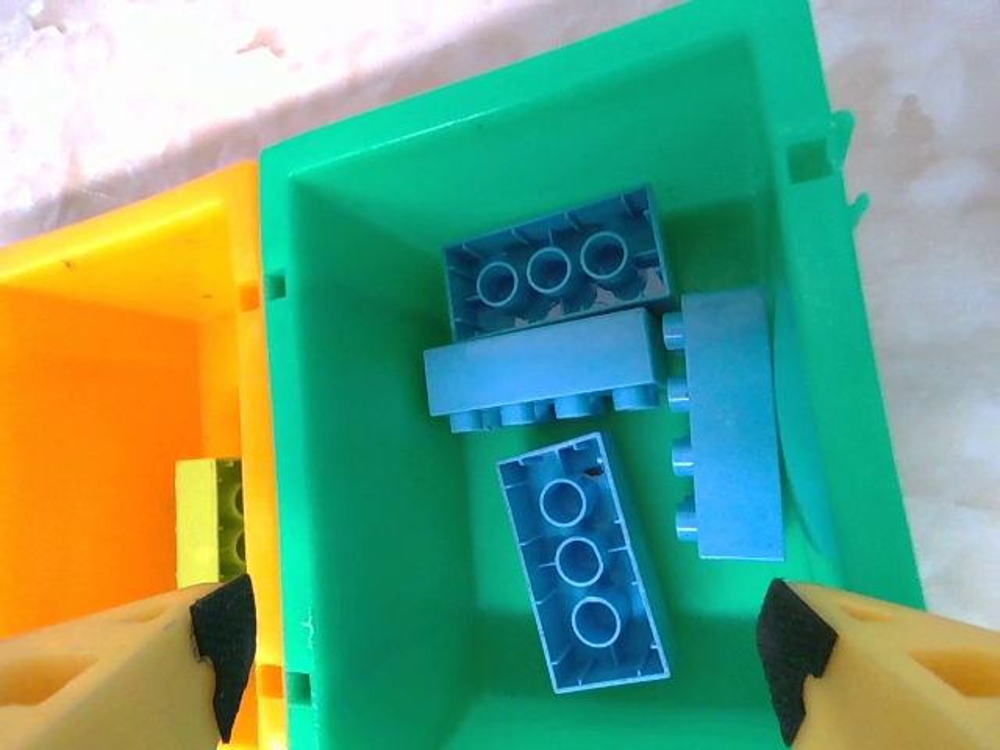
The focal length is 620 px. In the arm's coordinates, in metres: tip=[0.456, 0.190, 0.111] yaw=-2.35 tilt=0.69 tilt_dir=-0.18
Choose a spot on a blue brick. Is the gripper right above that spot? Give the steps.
Blue brick: pixel (602, 624)
Going straight down, the gripper lands at: (625, 542)
Gap right in the image ≈ -0.006 m
Gap up in the image ≈ -0.022 m
Image right, in the arm's axes = (cos(yaw), sin(yaw)) = (cos(-2.35), sin(-2.35)) = (-0.703, -0.711)
Image up, in the arm's axes = (-sin(yaw), cos(yaw)) = (0.711, -0.703)
Move = gap right · image right + gap up · image up = -0.006 · (-0.703, -0.711) + (-0.022) · (0.711, -0.703) = (-0.011, 0.020) m
Goal = tip + move = (0.456, 0.190) + (-0.011, 0.020) = (0.445, 0.210) m
Length of the move = √((-0.011)² + 0.020²) = 0.023 m
Lined up (within 0.02 m)? 0.023 ≥ 0.02, so no
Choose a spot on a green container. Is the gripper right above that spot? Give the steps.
Green container: pixel (699, 102)
Going straight down, the gripper lands at: (625, 542)
Gap right in the image ≈ 0.027 m
Gap up in the image ≈ 0.096 m
Image right, in the arm's axes = (cos(yaw), sin(yaw)) = (cos(-2.35), sin(-2.35)) = (-0.703, -0.711)
Image up, in the arm's axes = (-sin(yaw), cos(yaw)) = (0.711, -0.703)
Move = gap right · image right + gap up · image up = 0.027 · (-0.703, -0.711) + 0.096 · (0.711, -0.703) = (0.049, -0.087) m
Goal = tip + move = (0.456, 0.190) + (0.049, -0.087) = (0.505, 0.103) m
Length of the move = √(0.049² + (-0.087)²) = 0.100 m
Lined up (within 0.02 m)? 0.100 ≥ 0.02, so no
